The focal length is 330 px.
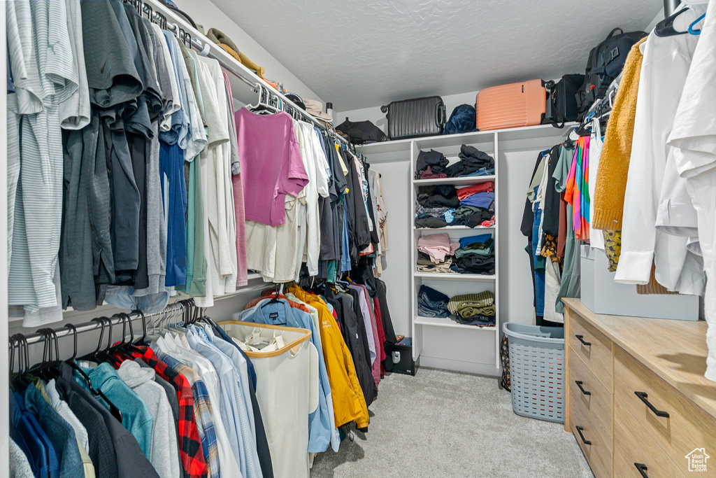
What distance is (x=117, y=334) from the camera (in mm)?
1312

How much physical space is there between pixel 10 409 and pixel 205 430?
1.87 ft

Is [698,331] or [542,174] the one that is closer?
[698,331]

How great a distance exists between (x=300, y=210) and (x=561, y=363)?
1.92m

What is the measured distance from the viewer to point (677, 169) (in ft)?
2.42

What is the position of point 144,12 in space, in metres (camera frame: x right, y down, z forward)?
(-0.69, -0.73, 1.07)

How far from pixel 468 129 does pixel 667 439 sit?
234cm

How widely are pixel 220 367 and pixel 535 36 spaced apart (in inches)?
101

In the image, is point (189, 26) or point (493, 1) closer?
point (189, 26)

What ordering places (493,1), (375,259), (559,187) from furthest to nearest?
(375,259)
(559,187)
(493,1)

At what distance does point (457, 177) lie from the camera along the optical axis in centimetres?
273

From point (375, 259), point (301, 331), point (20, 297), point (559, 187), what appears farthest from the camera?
point (375, 259)

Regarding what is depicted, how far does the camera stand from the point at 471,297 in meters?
2.85

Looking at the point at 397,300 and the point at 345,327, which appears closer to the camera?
the point at 345,327

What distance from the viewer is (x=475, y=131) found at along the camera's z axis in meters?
2.75

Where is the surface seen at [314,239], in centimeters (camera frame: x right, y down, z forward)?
(-22, 0, 169)

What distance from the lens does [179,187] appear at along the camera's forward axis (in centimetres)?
100

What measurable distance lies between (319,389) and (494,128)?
2293mm

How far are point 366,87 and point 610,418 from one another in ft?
8.81

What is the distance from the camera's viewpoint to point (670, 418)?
96 cm

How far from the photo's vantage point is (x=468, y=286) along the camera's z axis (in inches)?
117

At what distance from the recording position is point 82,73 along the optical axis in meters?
0.76

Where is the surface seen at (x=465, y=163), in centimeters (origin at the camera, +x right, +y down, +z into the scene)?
(89, -63, 274)
